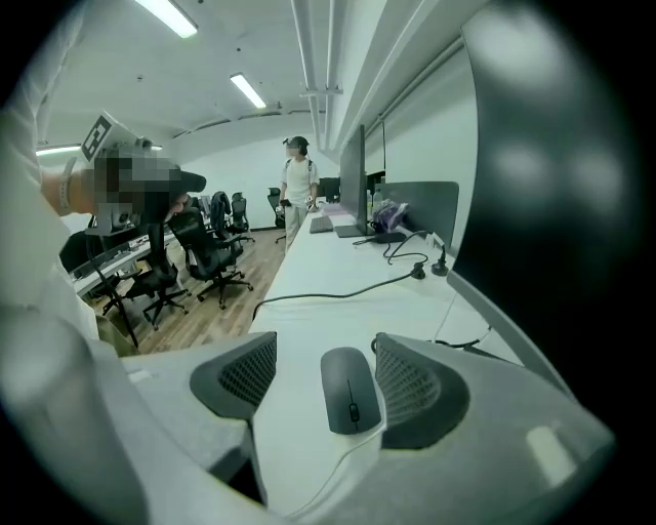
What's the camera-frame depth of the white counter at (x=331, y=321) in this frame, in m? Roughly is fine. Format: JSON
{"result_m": 0.28}
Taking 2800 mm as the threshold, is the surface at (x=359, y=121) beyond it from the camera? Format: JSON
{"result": false}
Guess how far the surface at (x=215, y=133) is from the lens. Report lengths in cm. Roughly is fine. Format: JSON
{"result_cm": 334}
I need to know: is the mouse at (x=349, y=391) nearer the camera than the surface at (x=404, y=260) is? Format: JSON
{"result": true}
